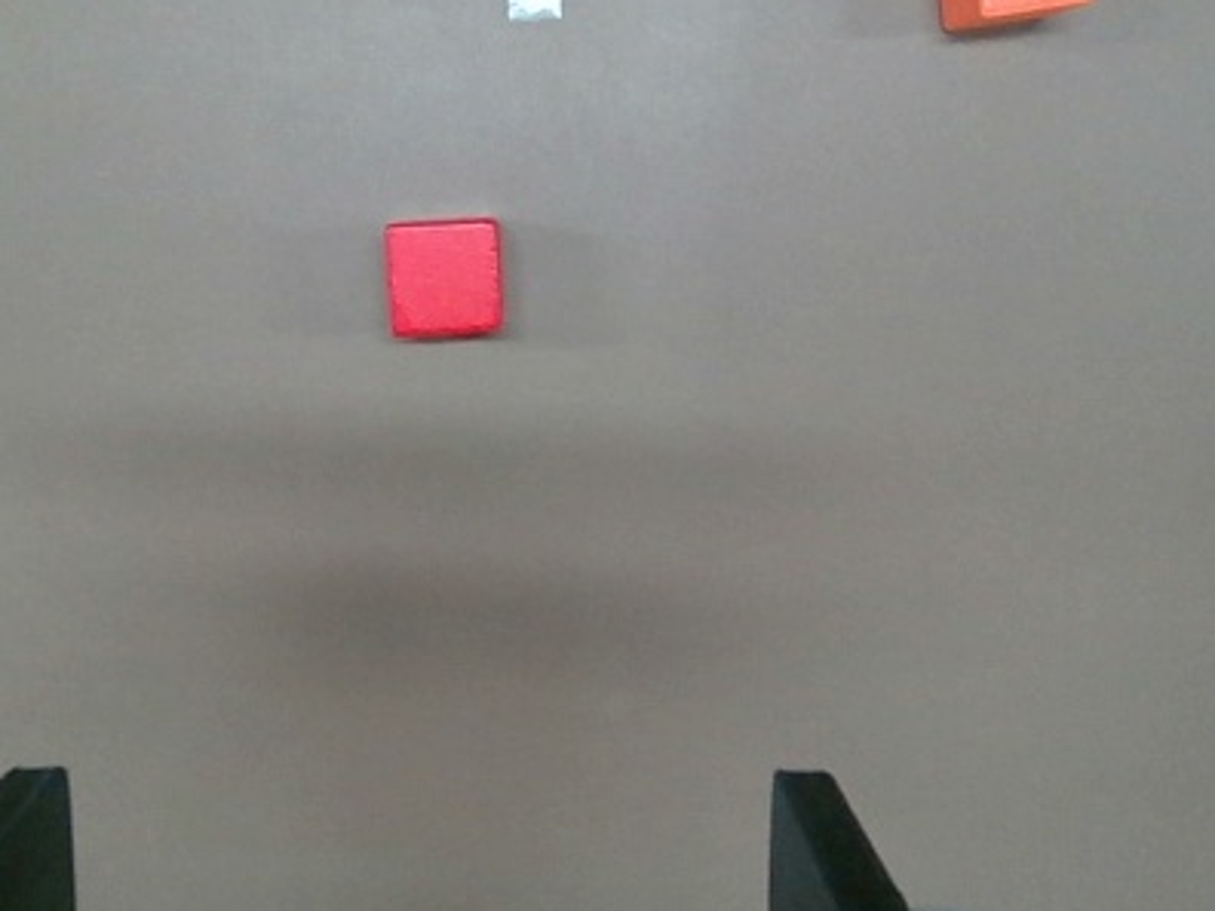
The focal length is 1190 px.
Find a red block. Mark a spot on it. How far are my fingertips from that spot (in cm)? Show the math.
Where the fingertips would meet: at (425, 800), depth ≈ 16.4 cm
Red block: at (446, 274), depth ≈ 51.8 cm
Ahead = object depth − fingertip depth = 51.8 − 16.4 = 35.4 cm
Right of the fingertips ≈ -1.3 cm
Down from the fingertips ≈ -9.5 cm
Total distance = √(ahead² + right² + down²) = √(35.4² + (-1.3)² + (-9.5)²) = 36.7 cm
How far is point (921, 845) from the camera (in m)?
0.60
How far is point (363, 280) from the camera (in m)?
0.56
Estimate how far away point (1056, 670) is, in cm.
59.0
